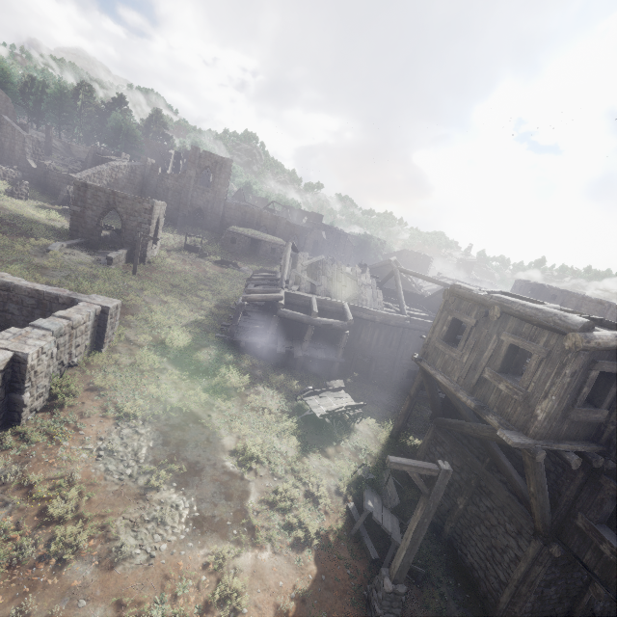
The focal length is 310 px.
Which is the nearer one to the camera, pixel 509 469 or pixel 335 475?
pixel 509 469

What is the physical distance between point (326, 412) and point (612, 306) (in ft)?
119

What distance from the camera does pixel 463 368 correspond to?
9.69 meters

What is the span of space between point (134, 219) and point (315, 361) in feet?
66.0

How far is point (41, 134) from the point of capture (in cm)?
6284

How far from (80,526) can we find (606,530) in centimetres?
1301

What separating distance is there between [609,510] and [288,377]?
43.9 feet

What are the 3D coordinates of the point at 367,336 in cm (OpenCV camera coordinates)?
(423, 203, 2203)

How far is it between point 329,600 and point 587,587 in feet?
26.4

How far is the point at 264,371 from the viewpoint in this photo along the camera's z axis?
17.4 metres

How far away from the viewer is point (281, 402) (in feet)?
49.7

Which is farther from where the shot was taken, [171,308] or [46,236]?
[46,236]

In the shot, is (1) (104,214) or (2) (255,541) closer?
(2) (255,541)

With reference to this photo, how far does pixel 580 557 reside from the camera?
25.7 ft

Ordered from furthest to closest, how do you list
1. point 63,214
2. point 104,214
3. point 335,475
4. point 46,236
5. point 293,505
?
point 63,214 → point 104,214 → point 46,236 → point 335,475 → point 293,505

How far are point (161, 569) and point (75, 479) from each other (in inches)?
139

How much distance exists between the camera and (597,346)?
22.7 ft

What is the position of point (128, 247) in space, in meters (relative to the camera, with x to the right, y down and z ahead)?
(-15.94, -5.43, 27.34)

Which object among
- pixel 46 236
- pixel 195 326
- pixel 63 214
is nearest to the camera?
pixel 195 326

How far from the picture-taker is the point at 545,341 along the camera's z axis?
301 inches

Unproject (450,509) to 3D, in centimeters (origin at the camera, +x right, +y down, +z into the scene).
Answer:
(526, 744, 1141)

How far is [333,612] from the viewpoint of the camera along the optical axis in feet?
26.0

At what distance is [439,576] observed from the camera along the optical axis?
9992mm
